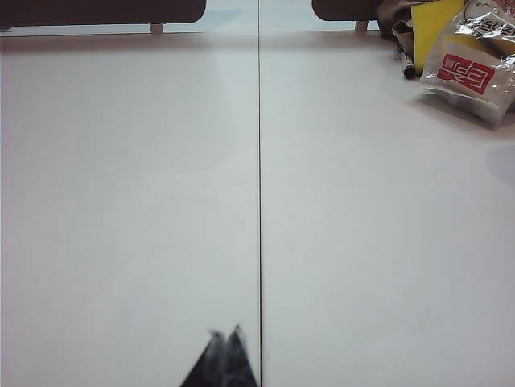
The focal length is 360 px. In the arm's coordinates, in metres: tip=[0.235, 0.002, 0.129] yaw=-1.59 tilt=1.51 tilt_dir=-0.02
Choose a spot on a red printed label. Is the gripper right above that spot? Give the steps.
Red printed label: pixel (475, 76)
Going straight down, the gripper lands: below the picture
Offset right in the picture ≈ 0.236 m
Offset up in the picture ≈ 0.354 m
Picture right, in the arm's axes = (cos(yaw), sin(yaw)) = (cos(-1.59), sin(-1.59)) = (-0.019, -1.000)
Picture up, in the arm's axes = (-sin(yaw), cos(yaw)) = (1.000, -0.019)
Move = offset right × picture right + offset up × picture up = 0.236 × (-0.019, -1.000) + 0.354 × (1.000, -0.019) = (0.350, -0.243) m
Goal = tip + move = (0.235, 0.002) + (0.350, -0.243) = (0.585, -0.241) m
Length of the move = √(0.350² + (-0.243)²) = 0.426 m
Lined up (within 0.02 m)? 0.426 ≥ 0.02, so no
